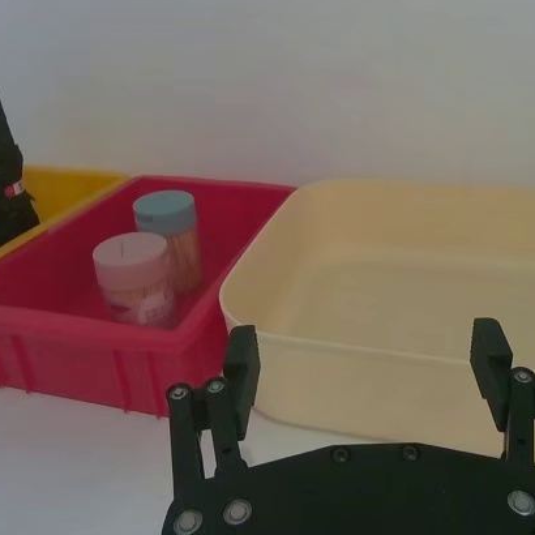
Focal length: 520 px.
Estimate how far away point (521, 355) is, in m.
0.378
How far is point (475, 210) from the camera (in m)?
0.464
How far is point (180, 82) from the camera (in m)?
0.523
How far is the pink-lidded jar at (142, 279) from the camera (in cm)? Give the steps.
Real size ≈ 4.5 cm
Endpoints: (99, 284), (169, 277)
Size in pixels = √((169 - 99)² + (284 - 277)²) = 70 px
Distance = focal length × real size / size in pixels = 520 × 4.5 / 70 = 33.4 cm
